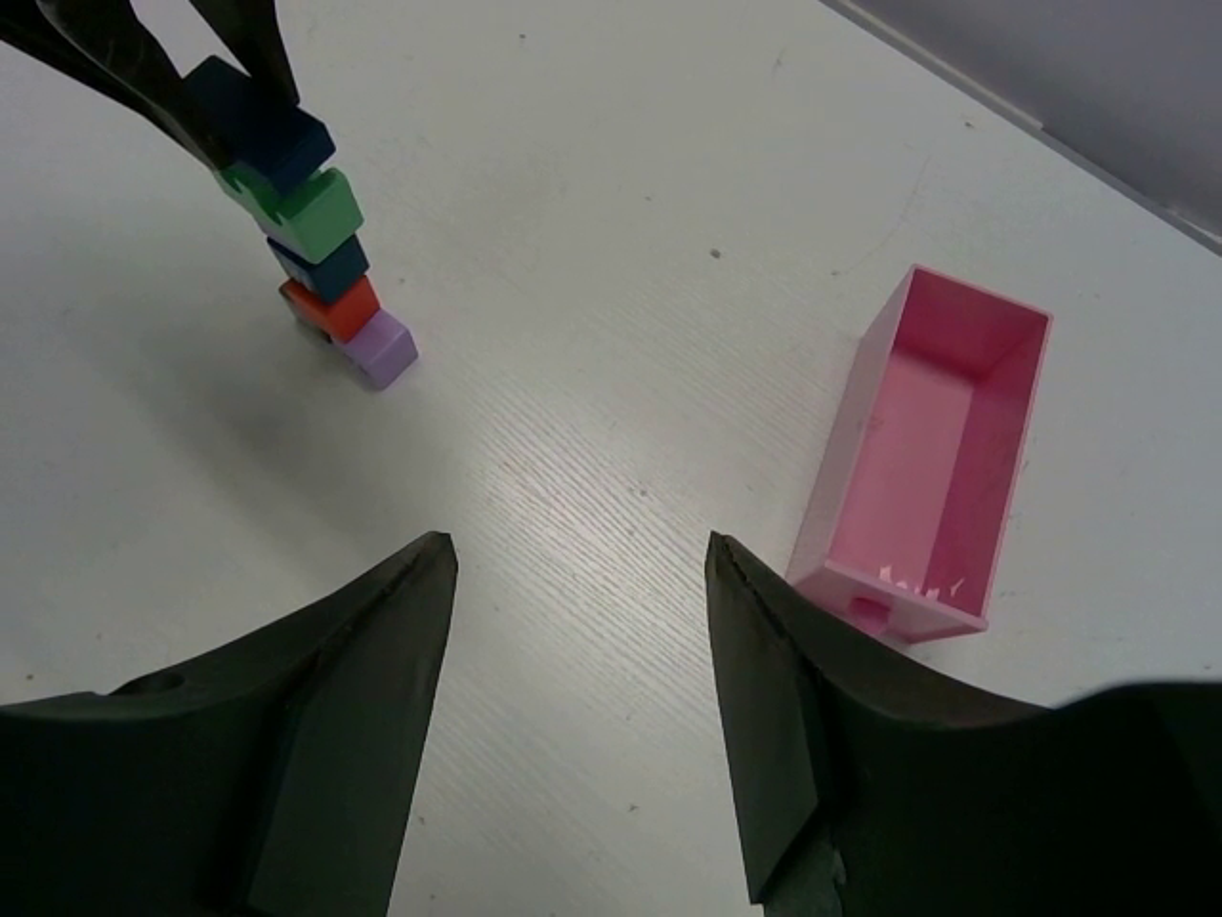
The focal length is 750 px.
Question: Would the lilac block at [379, 352] turn out narrow enough for fingers spreading to 7.1 centimeters? Write 1 for yes and 0 for no.
Answer: 1

Question: Up or down: where is the lilac block at [379, 352] in the image relative to the pink tray at [898, 545]?
Answer: up

Question: Direction in the image for moving the green stepped block at [312, 220] to the pink tray at [898, 545]? Answer up or down.
Answer: down

Question: Direction check: does moving the pink tray at [898, 545] to the lilac block at [379, 352] mean going left or right in the image?
Answer: left

Question: Assuming the camera doesn't move, which way should the green stepped block at [312, 220] be pushed sideways so it sits in the horizontal centre of the image?
Answer: right

